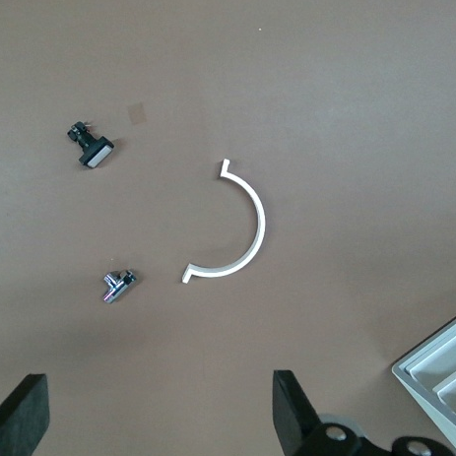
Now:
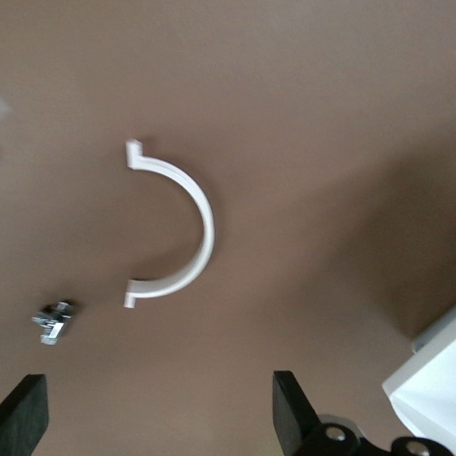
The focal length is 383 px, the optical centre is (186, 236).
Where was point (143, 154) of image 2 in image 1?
[227, 170]
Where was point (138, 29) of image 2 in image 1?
[248, 92]
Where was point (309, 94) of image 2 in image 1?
[346, 159]
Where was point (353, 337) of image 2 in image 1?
[346, 353]
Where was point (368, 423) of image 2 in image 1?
hidden
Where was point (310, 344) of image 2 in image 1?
[313, 352]
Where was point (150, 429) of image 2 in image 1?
[159, 411]
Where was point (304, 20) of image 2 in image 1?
[350, 114]
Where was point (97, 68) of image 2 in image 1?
[215, 108]
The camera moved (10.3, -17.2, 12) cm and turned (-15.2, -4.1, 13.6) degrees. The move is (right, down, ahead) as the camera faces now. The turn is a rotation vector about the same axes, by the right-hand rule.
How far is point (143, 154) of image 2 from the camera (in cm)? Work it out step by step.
Match in image 1: (227, 170)
Lens distortion: small
Corrected for the turn = (227, 170) rotated by (15.2, 4.1, -13.6) degrees = (229, 45)
Disparity in y = 45 - 154 = -109 px
Pixels from centre = 45 - 236 = -191 px
Depth = (focal length * move down - pixels from centre * move ahead) / disparity = (383 * (-17.2) - (-191) * 12) / (-109) = (-6587.6 - (-2292)) / (-109) = -4295.6 / (-109) = 39.4 cm
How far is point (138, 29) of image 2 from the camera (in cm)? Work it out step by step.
Match in image 1: (248, 92)
Lens distortion: small
Corrected for the turn = (248, 92) rotated by (15.2, 4.1, -13.6) degrees = (233, -59)
Disparity in x = 233 - 138 = 95 px
Pixels from centre = 233 - 186 = 47 px
Depth = (focal length * move right - pixels from centre * move ahead) / disparity = (383 * 10.3 - 47 * 12) / 95 = (3944.9 - 564) / 95 = 3380.9 / 95 = 35.6 cm
